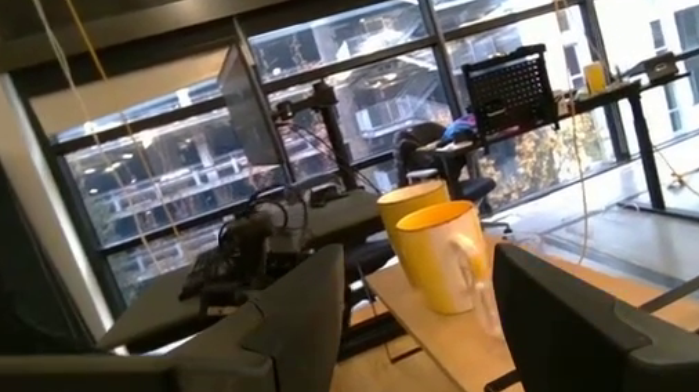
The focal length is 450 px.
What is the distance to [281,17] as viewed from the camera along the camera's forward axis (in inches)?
144.24

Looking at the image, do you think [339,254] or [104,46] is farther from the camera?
[104,46]

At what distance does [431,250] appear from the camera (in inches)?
17.56

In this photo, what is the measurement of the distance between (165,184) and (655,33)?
4902 millimetres

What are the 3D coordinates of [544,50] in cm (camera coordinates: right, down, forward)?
(109.2, -81.3, 240.3)

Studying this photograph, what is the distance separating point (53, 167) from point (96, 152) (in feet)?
1.025

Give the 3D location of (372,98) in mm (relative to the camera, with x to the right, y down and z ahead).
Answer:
(205, -849, 3888)

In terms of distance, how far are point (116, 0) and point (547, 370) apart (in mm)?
4020

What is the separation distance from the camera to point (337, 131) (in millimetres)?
1636

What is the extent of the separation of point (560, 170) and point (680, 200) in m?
1.132

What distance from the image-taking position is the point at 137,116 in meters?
3.569

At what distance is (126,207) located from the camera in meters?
3.645

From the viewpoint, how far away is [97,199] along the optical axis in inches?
141.93

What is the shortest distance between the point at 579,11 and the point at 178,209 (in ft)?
13.490

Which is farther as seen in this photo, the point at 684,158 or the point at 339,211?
the point at 684,158

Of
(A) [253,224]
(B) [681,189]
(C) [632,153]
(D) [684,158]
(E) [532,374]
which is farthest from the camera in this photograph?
(C) [632,153]

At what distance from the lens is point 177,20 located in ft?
11.365

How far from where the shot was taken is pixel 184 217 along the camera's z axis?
370.8 cm

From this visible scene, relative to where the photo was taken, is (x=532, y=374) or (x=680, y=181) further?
(x=680, y=181)

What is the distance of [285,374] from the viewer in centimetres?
6.4

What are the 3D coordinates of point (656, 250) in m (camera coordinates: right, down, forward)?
(1.864, 0.333, 2.578)

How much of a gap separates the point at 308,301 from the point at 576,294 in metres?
0.046

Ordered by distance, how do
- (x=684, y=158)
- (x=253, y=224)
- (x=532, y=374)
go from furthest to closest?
(x=684, y=158), (x=253, y=224), (x=532, y=374)
